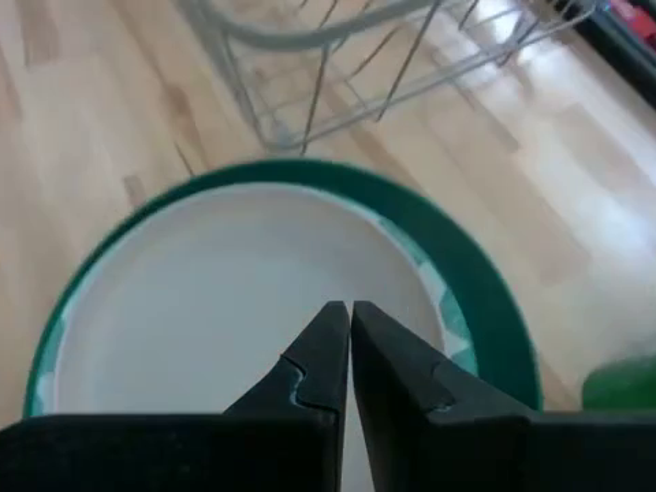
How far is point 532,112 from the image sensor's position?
1.175ft

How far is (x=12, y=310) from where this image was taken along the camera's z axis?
0.266m

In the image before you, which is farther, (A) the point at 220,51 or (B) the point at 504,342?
(A) the point at 220,51

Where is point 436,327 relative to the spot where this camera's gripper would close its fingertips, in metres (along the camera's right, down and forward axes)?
(0.047, 0.024, 0.119)

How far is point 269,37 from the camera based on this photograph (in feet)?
0.607

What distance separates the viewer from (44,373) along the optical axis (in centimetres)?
21.5

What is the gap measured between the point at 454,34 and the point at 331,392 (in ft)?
1.308

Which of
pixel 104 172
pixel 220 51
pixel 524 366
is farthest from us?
pixel 220 51

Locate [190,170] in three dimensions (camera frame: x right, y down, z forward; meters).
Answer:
(-0.098, -0.054, 0.315)

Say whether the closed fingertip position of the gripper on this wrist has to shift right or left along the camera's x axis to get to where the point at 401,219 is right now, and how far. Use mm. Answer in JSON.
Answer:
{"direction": "right", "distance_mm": 34}

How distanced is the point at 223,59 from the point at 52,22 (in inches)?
5.91

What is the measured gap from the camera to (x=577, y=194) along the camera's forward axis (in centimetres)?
33.0

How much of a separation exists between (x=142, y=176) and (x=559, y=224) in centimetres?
29.8

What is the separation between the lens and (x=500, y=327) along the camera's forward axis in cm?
23.3

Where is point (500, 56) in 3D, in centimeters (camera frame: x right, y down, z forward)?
(14.8, -16.2, 38.0)

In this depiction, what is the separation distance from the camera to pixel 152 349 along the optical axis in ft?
0.770

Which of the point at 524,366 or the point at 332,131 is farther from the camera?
the point at 332,131

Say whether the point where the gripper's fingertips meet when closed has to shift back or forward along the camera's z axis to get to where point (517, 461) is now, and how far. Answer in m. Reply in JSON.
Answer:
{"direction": "back", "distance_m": 0.073}

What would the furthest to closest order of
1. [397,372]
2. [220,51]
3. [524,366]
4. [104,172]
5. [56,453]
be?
[220,51]
[104,172]
[524,366]
[397,372]
[56,453]

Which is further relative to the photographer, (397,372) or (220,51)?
(220,51)

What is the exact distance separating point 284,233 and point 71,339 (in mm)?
124

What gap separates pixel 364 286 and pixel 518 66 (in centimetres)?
26.3

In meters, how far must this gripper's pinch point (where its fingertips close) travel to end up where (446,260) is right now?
0.149

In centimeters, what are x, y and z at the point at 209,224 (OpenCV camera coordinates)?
(-6.9, -1.2, 25.7)

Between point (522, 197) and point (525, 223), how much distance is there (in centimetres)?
2.1

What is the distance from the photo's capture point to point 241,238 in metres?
0.258

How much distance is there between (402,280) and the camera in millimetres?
238
